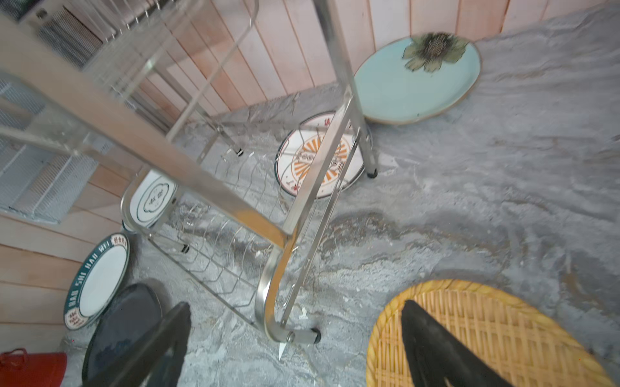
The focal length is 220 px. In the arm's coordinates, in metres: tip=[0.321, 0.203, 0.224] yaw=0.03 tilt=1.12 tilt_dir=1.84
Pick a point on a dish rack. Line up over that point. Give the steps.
Dish rack: pixel (240, 235)
Going straight down, the gripper lands at: (369, 332)
Gap right in the picture ≈ -0.208 m
Gap up in the picture ≈ 0.149 m
Picture right, in the arm's axes = (cos(yaw), sin(yaw)) = (cos(0.03), sin(0.03)) = (1.000, 0.030)
Picture up, in the arm's axes = (-sin(yaw), cos(yaw)) = (-0.030, 1.000)
Move = gap right × picture right + gap up × picture up = -0.208 × (1.000, 0.030) + 0.149 × (-0.030, 1.000) = (-0.212, 0.143) m
Target = tip + move = (0.321, 0.203) + (-0.212, 0.143) = (0.109, 0.346) m
Length of the move = √((-0.212)² + 0.143²) = 0.256 m
Lined up before moving (within 0.02 m)? 0.256 ≥ 0.02, so no
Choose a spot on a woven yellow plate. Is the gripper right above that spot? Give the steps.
Woven yellow plate: pixel (517, 340)
Going straight down, the gripper lands at: (369, 332)
Gap right in the picture ≈ 0.125 m
Gap up in the picture ≈ -0.008 m
Picture right, in the arm's axes = (cos(yaw), sin(yaw)) = (cos(0.03), sin(0.03)) = (1.000, 0.030)
Picture up, in the arm's axes = (-sin(yaw), cos(yaw)) = (-0.030, 1.000)
Move = gap right × picture right + gap up × picture up = 0.125 × (1.000, 0.030) + (-0.008) × (-0.030, 1.000) = (0.125, -0.004) m
Target = tip + move = (0.321, 0.203) + (0.125, -0.004) = (0.446, 0.199) m
Length of the move = √(0.125² + (-0.004)²) = 0.125 m
Lined up (within 0.02 m)? 0.125 ≥ 0.02, so no
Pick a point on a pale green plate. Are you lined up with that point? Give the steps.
Pale green plate: pixel (403, 95)
Going straight down, the gripper lands at: (369, 332)
Gap right in the picture ≈ 0.123 m
Gap up in the picture ≈ 0.329 m
Picture right, in the arm's axes = (cos(yaw), sin(yaw)) = (cos(0.03), sin(0.03)) = (1.000, 0.030)
Picture up, in the arm's axes = (-sin(yaw), cos(yaw)) = (-0.030, 1.000)
Move = gap right × picture right + gap up × picture up = 0.123 × (1.000, 0.030) + 0.329 × (-0.030, 1.000) = (0.113, 0.333) m
Target = tip + move = (0.321, 0.203) + (0.113, 0.333) = (0.434, 0.536) m
Length of the move = √(0.113² + 0.333²) = 0.352 m
Lined up (within 0.02 m)? 0.352 ≥ 0.02, so no
